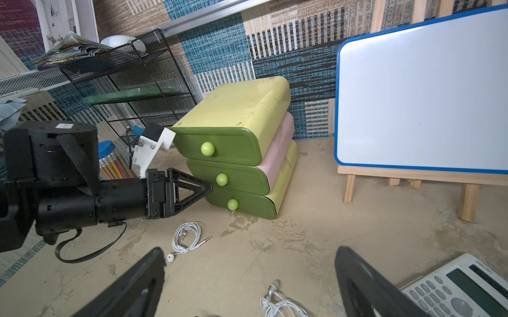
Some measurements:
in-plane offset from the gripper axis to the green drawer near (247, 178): Left: 0.009 m and down: 0.101 m.
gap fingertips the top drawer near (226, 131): 0.217 m.
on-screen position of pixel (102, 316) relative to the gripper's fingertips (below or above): Below.
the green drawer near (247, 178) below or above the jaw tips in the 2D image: Above.
